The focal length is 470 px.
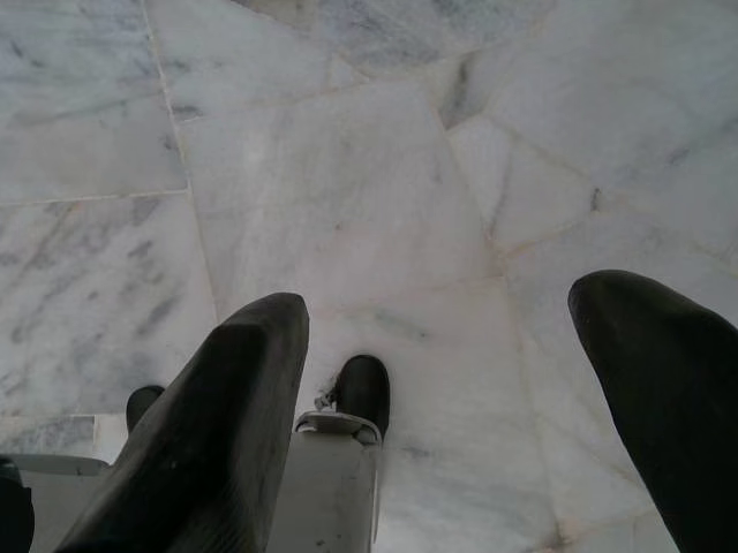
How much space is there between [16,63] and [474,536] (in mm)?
972

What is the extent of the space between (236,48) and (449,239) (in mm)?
427

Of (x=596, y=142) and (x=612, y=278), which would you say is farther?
(x=596, y=142)

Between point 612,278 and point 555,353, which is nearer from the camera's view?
point 612,278

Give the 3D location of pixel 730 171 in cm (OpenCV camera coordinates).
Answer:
(50.3, -14.5, 63.7)

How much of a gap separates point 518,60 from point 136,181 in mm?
587

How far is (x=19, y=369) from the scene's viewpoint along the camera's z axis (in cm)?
67.1

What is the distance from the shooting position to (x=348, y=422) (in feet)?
1.059

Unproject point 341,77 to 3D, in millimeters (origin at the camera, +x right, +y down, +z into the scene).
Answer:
(-40, -290, 677)

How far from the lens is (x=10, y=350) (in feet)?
2.211

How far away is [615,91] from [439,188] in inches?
11.25

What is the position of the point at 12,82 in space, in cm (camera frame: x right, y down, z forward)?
(-55.3, -29.8, 70.9)

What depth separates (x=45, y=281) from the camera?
679 millimetres

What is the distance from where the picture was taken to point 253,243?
2.185 feet

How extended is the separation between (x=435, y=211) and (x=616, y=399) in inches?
23.09

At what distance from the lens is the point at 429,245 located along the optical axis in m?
0.651

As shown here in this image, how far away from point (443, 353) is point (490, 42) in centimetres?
45.4

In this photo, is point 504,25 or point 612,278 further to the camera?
point 504,25

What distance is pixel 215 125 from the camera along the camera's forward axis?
682 millimetres

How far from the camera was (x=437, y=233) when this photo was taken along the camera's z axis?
65.2cm

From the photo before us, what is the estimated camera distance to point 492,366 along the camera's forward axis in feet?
2.076
